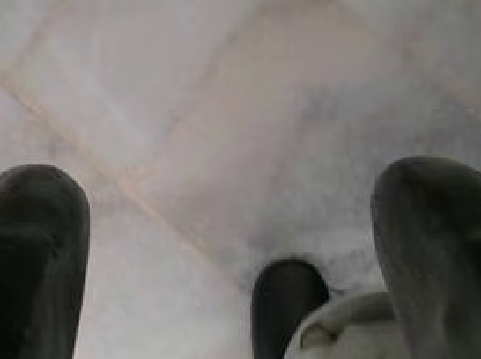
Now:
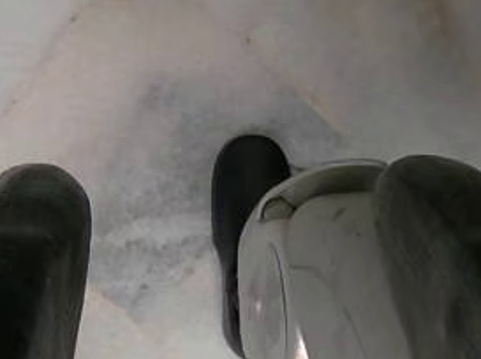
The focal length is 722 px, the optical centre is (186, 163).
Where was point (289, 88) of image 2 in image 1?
[452, 99]
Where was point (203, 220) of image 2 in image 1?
[368, 234]
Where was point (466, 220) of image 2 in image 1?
on the gripper
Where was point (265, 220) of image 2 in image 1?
moved
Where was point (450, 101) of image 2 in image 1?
out of view
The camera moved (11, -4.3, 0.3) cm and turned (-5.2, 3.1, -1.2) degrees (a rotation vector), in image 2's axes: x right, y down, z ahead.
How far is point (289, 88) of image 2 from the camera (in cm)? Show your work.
Same point in image 1: (452, 99)
Lens distortion: small
Corrected for the turn = (452, 99) rotated by (5.2, -3.1, 1.2) degrees = (413, 39)
Shift in x = 413 - 289 = 124 px
Pixels from centre = 413 - 186 = 227 px
Depth = (focal length · move right - pixels from centre · move ahead) / shift = (722 · 11 - 227 · 0.3) / 124 = (7942 - 68.1) / 124 = 7873.9 / 124 = 63.5 cm
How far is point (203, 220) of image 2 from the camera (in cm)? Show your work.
Same point in image 1: (368, 234)
Lens distortion: small
Corrected for the turn = (368, 234) rotated by (5.2, -3.1, 1.2) degrees = (325, 171)
Shift in x = 325 - 203 = 122 px
Pixels from centre = 325 - 186 = 139 px
Depth = (focal length · move right - pixels from centre · move ahead) / shift = (722 · 11 - 139 · 0.3) / 122 = (7942 - 41.7) / 122 = 7900.3 / 122 = 64.8 cm
